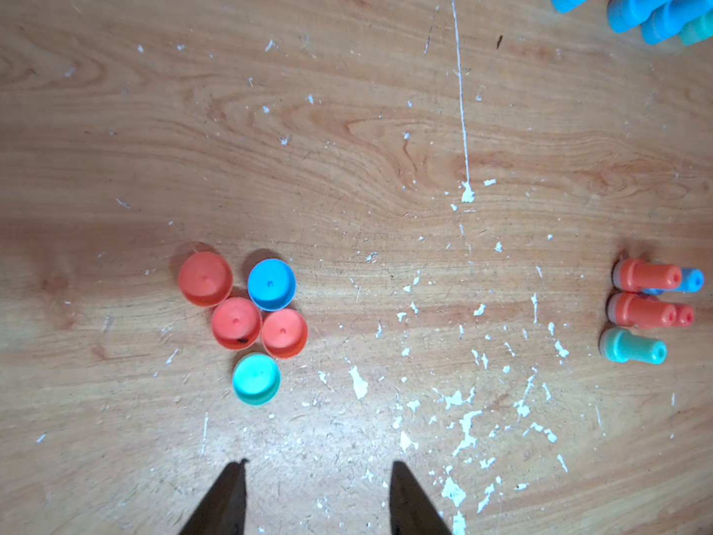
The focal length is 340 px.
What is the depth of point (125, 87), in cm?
16.0
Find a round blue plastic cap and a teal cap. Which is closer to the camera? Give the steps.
Round blue plastic cap: pixel (273, 276), depth ≈ 18.5 cm
Teal cap: pixel (625, 347), depth ≈ 26.3 cm
Comparison: 18.5 < 26.3
Closer to the camera: round blue plastic cap
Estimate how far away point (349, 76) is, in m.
0.195
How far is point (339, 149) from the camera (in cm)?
19.6
